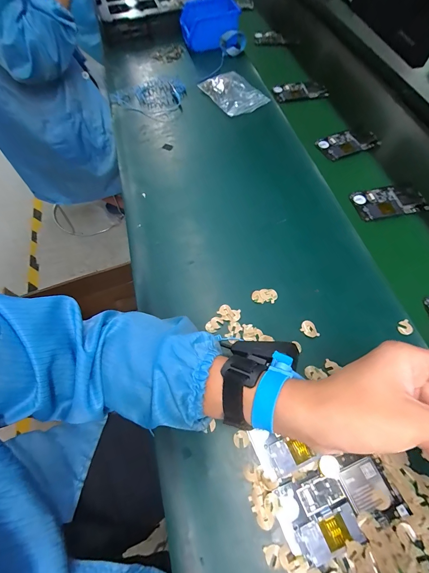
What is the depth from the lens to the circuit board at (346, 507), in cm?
28.6
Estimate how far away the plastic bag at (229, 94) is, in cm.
62.0
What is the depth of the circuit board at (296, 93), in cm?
65.6
